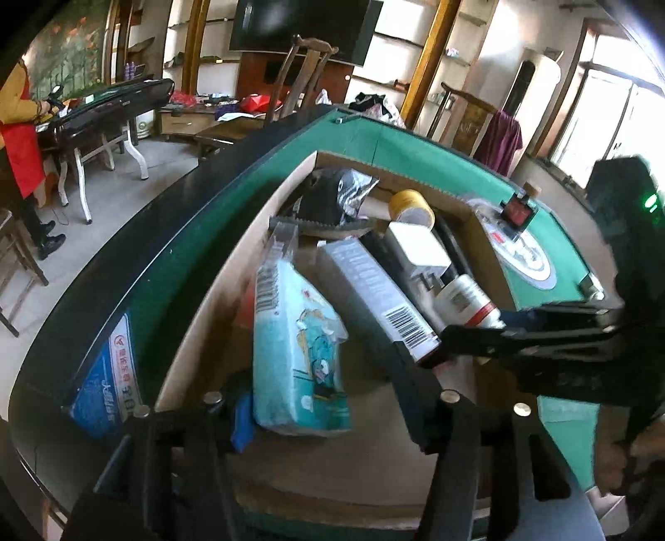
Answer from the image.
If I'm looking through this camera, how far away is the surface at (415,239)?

Roughly 0.204 metres.

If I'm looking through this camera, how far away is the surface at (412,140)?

Roughly 0.576 metres.

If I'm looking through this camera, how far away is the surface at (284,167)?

Roughly 0.301 metres.

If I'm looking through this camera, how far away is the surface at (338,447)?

Roughly 0.114 metres.

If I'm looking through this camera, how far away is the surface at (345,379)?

Roughly 0.141 metres.

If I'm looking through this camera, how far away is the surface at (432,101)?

Roughly 1.657 metres.

